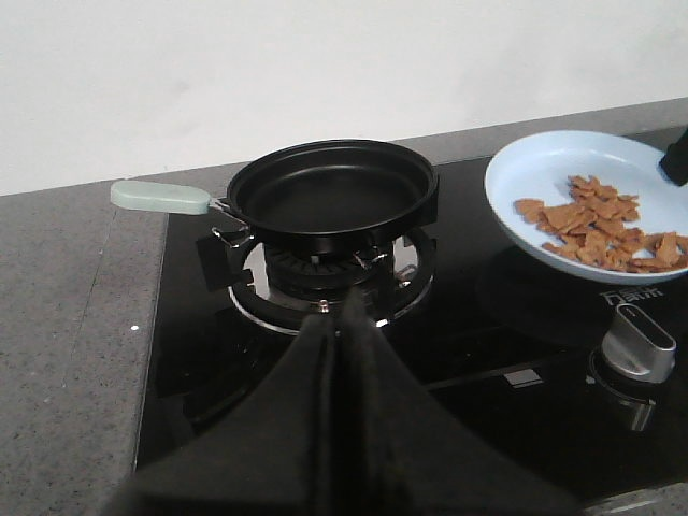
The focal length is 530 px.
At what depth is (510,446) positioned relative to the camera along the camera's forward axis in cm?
30.5

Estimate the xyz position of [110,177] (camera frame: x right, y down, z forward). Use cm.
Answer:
(-29.2, -7.0, 65.9)

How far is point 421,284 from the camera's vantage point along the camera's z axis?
0.422 metres

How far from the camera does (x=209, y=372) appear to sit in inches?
14.54

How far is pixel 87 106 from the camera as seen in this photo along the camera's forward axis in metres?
0.609

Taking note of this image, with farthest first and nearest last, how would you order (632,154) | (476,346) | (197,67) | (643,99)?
(643,99), (197,67), (632,154), (476,346)

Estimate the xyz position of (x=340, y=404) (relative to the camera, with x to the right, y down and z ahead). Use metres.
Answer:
(-0.001, 0.030, 0.093)

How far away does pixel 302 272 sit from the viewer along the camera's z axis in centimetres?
40.2

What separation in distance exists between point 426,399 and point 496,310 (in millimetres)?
339

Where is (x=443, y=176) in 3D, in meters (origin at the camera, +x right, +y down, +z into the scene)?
(0.114, -0.066, 0.608)

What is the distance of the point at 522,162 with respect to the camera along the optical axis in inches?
19.56

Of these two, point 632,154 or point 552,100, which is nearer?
point 632,154

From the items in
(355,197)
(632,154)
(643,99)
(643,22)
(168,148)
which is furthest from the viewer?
(643,99)

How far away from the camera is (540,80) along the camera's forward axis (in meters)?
0.716

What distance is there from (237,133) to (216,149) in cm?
3.4

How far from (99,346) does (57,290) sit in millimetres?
99

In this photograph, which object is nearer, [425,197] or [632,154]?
[425,197]

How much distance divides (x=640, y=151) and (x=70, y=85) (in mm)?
597

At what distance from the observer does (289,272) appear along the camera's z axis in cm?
40.7

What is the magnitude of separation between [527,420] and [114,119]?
545mm

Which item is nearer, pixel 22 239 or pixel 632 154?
pixel 632 154

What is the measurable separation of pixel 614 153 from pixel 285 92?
0.373 meters

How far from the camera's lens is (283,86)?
2.120 ft
